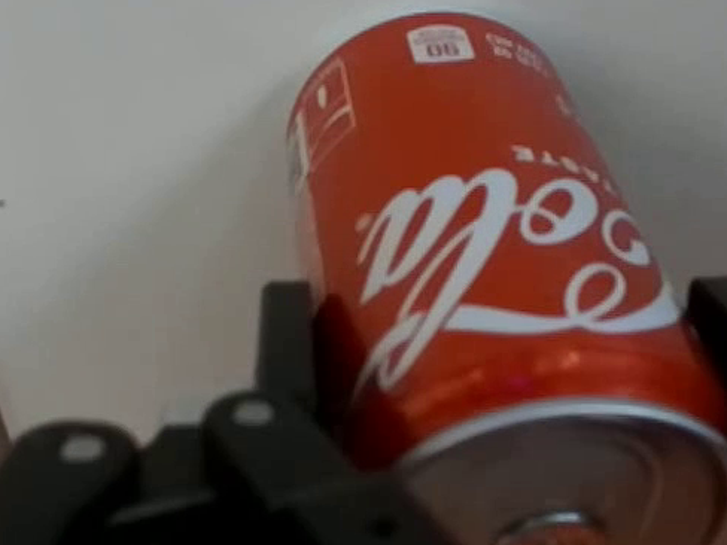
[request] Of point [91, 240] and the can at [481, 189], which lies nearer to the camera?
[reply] the can at [481, 189]
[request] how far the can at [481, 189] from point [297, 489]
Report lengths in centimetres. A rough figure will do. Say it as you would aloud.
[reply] seven centimetres
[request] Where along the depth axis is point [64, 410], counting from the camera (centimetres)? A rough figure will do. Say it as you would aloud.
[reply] twenty-six centimetres
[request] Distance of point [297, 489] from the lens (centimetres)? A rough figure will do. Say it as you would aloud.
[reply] eleven centimetres
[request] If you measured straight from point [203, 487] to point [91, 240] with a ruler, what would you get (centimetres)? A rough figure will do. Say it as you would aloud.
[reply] twelve centimetres
